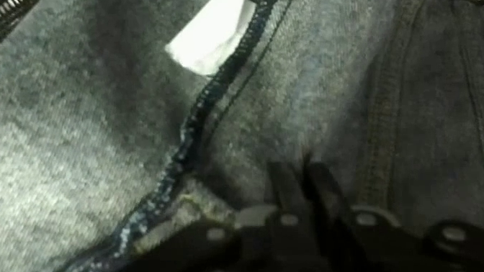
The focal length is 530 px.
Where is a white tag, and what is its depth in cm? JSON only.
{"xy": [202, 46], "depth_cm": 18.4}
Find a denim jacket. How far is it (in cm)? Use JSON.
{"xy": [420, 75], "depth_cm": 25.6}
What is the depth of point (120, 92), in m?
0.18
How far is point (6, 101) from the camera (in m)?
0.16
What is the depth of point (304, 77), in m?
0.18
